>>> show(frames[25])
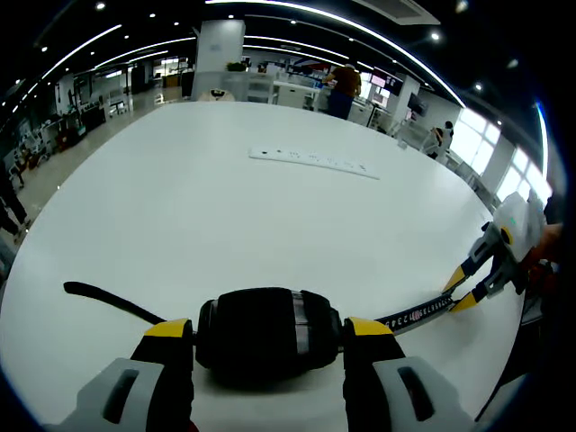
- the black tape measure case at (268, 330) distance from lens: 71mm.
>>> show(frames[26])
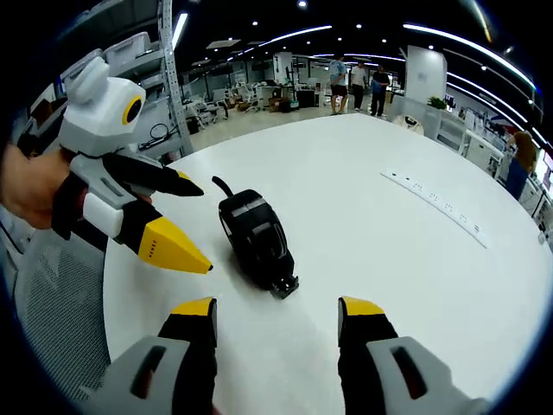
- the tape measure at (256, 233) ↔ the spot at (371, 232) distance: 170mm.
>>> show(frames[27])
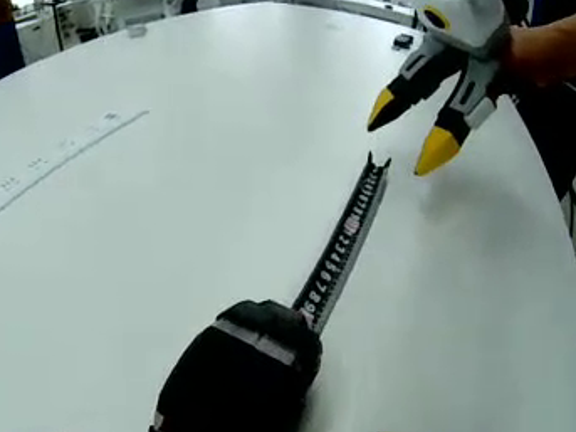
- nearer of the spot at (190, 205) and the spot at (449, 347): The spot at (449, 347).
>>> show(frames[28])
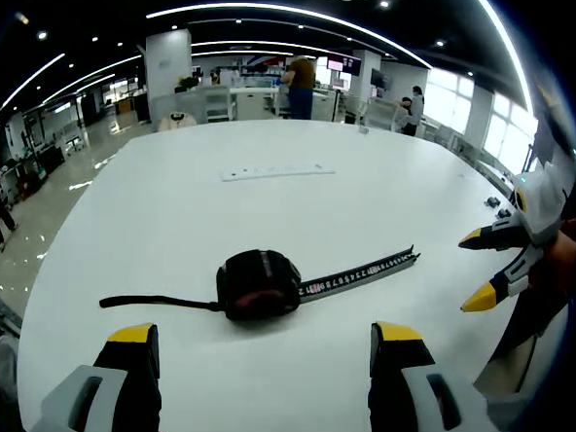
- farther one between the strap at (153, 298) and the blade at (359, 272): The blade.
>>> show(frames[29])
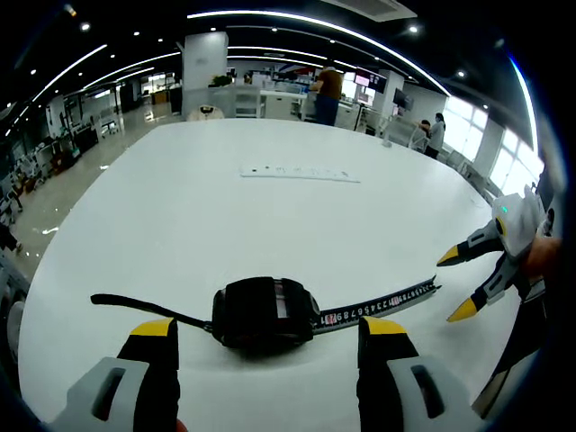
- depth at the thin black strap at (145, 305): 171mm.
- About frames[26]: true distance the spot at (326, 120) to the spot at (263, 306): 751mm.
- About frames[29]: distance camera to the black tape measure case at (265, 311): 117mm.
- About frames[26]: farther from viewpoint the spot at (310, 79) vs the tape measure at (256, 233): The spot at (310, 79).
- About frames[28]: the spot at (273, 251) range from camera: 207mm.
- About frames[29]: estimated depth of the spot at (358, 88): 3107mm.
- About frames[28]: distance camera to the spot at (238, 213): 370mm.
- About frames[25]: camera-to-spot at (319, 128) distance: 583mm.
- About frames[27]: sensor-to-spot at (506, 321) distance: 234mm.
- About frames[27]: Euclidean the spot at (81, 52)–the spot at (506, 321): 1025mm.
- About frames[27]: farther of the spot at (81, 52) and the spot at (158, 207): The spot at (81, 52).
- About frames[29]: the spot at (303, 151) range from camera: 544mm.
